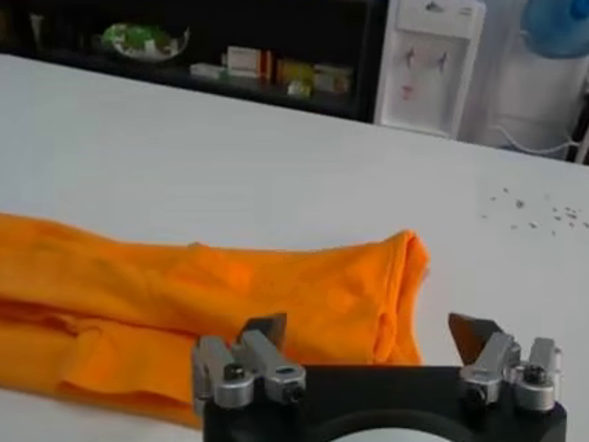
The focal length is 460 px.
| shirt position in the image | (164, 298) |
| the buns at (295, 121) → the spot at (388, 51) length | no buns in view |
